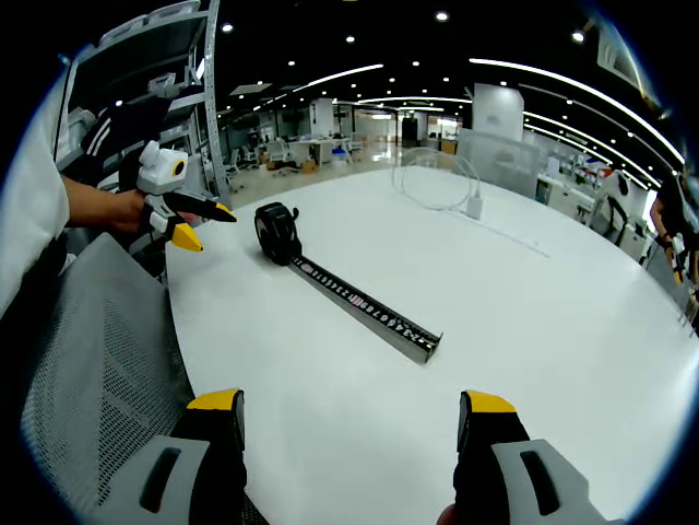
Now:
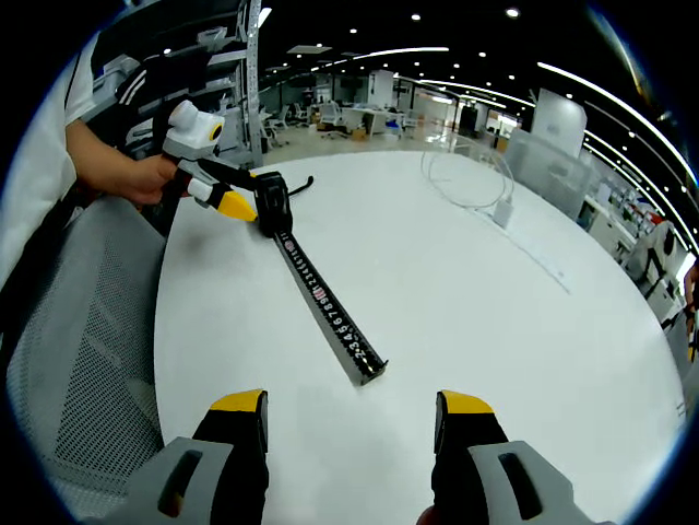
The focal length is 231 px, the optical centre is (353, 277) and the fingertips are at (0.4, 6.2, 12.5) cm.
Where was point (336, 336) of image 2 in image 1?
[390, 329]
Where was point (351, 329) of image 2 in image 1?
[399, 321]
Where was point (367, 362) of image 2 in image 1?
[424, 341]
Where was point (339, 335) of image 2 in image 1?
[391, 328]
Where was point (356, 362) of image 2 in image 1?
[417, 344]
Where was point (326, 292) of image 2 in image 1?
[362, 298]
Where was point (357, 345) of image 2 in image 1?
[410, 331]
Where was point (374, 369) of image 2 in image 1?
[431, 345]
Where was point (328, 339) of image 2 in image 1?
[380, 335]
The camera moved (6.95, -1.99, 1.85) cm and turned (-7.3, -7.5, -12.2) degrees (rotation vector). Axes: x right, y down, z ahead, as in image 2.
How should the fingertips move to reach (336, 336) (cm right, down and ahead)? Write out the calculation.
Same point in image 1: (390, 329)
Lens distortion: small
Without the rotation = (390, 329) rotated by (7.3, 7.5, 12.2) degrees = (412, 310)
Shift in x = 412 - 336 = 76 px
Pixels from centre = 412 - 353 = 59 px
Depth = (focal length * move right - pixels from centre * move ahead) / shift = (231 * 6.95 - 59 * 1.85) / 76 = (1605.45 - 109.15) / 76 = 1496.3 / 76 = 19.7 cm
Right of the camera = (x - centre x) * depth / focal length = (336 - 353) * 19.7 / 231 = -1.4 cm
Down from the camera = (y - centre y) * depth / focal length = (336 - 277) * 19.7 / 231 = 5.0 cm
From the fingertips = (right, down, depth) - fingertips = (-1.4, 5.0, 19.7) - (0.4, 6.2, 12.5) = (-1.8, -1.2, 7.2) cm
Would the fingertips close on that exact spot? no
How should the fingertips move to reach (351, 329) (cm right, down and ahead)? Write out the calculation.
Same point in image 1: (399, 321)
Lens distortion: small
Without the rotation = (399, 321) rotated by (7.3, 7.5, 12.2) degrees = (423, 304)
Shift in x = 423 - 351 = 72 px
Pixels from centre = 423 - 353 = 70 px
Depth = (focal length * move right - pixels from centre * move ahead) / shift = (231 * 6.95 - 70 * 1.85) / 72 = (1605.45 - 129.5) / 72 = 1475.95 / 72 = 20.5 cm
Right of the camera = (x - centre x) * depth / focal length = (351 - 353) * 20.5 / 231 = -0.2 cm
Down from the camera = (y - centre y) * depth / focal length = (329 - 277) * 20.5 / 231 = 4.6 cm
From the fingertips = (right, down, depth) - fingertips = (-0.2, 4.6, 20.5) - (0.4, 6.2, 12.5) = (-0.6, -1.6, 8.0) cm
Would the fingertips close on that exact spot? no
